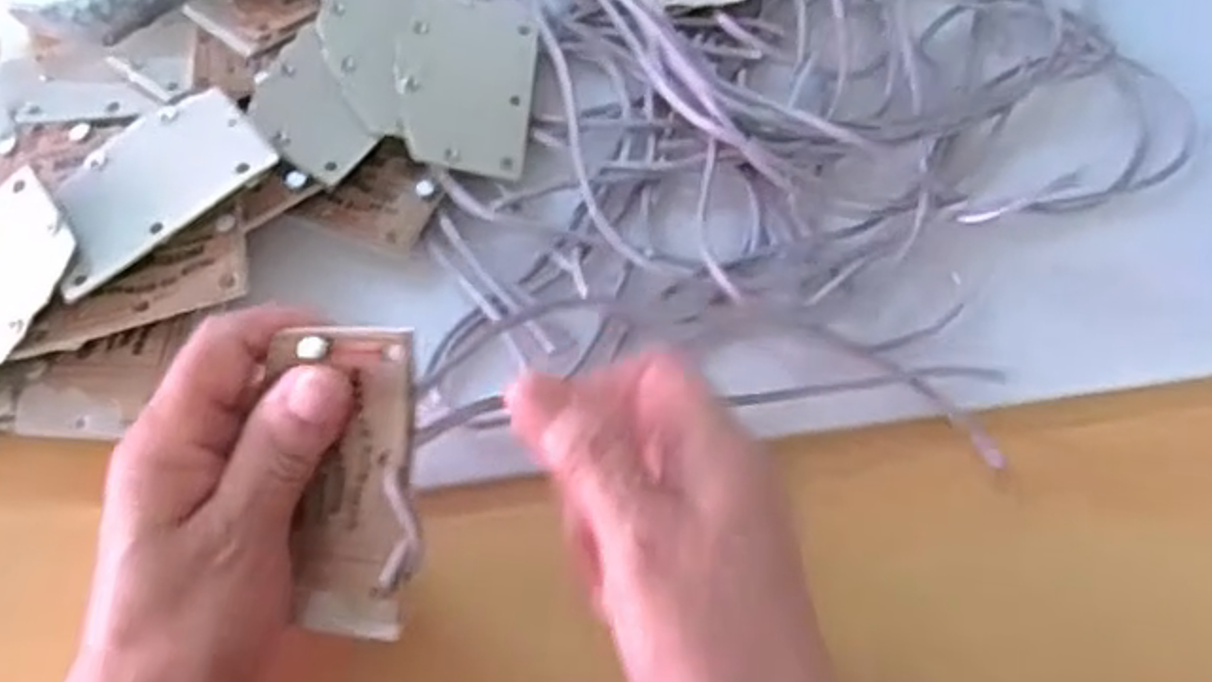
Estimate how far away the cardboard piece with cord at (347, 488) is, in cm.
32.4
